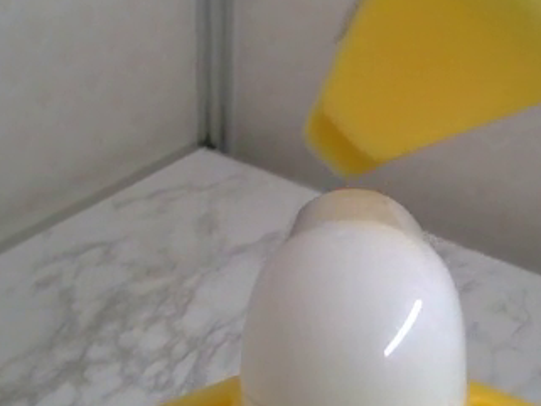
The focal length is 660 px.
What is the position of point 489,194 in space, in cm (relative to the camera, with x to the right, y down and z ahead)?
(25.5, -1.0, 74.1)

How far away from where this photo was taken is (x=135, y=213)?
0.737m

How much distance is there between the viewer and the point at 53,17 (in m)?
0.666

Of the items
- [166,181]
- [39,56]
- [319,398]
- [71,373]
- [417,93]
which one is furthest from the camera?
[166,181]

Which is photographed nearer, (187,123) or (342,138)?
(342,138)

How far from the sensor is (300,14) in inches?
31.33

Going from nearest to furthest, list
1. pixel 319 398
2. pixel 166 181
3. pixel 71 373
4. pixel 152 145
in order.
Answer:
pixel 319 398, pixel 71 373, pixel 166 181, pixel 152 145

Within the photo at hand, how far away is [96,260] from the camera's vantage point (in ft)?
2.167

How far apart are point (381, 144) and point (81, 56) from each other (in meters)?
0.664

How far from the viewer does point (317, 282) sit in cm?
5.7

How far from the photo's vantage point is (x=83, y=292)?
2.030 feet

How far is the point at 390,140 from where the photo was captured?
0.100m

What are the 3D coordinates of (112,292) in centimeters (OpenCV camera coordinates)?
(-14.3, 8.2, 62.0)

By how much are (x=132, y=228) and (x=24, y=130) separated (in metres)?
0.143

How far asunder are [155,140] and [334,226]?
32.32 inches

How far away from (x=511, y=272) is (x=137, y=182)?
44.6 cm

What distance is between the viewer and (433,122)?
0.094 m

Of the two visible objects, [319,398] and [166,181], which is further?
[166,181]

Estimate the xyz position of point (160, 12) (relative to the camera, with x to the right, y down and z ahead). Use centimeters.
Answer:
(-12.6, -22.2, 78.8)

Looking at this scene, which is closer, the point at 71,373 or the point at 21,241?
the point at 71,373

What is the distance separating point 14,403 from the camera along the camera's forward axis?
1.659 feet

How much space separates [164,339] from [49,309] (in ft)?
0.356
